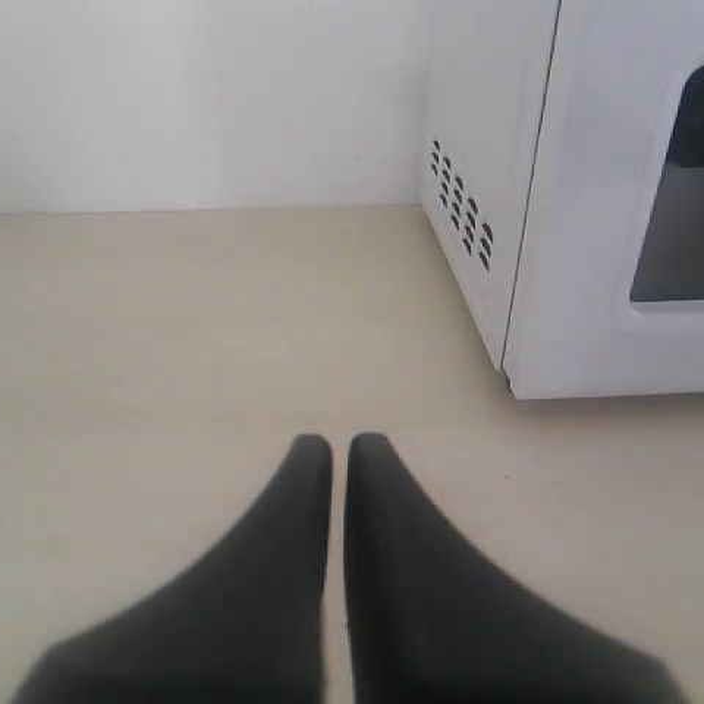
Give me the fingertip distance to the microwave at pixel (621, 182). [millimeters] 262
